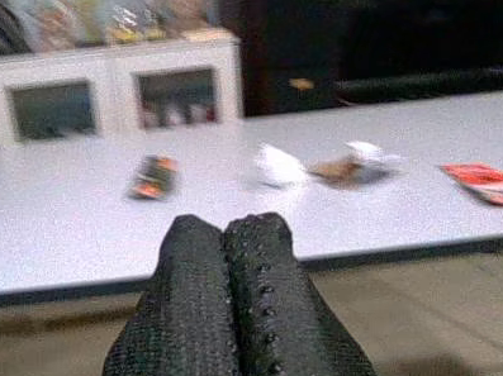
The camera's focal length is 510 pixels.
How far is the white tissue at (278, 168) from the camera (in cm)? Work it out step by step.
Physical span ≈ 7.2 cm
Edge pixels: (255, 159), (307, 180)
Span in pixels = √((307 − 255)² + (180 − 159)²) = 56 px
Depth = focal length × physical span ÷ span in pixels = 510 × 7.2 ÷ 56 = 65.6 cm
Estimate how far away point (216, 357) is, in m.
0.062
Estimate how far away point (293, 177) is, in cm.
65.9
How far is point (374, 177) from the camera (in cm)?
64.2
